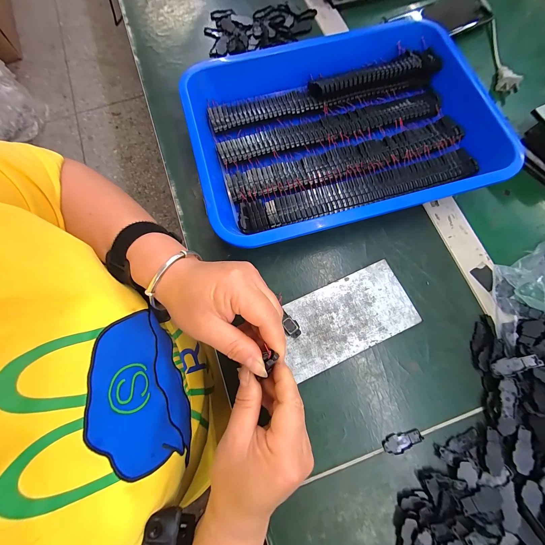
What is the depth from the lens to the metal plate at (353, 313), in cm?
27.4
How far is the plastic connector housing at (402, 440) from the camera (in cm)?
24.4
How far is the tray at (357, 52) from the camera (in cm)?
31.7
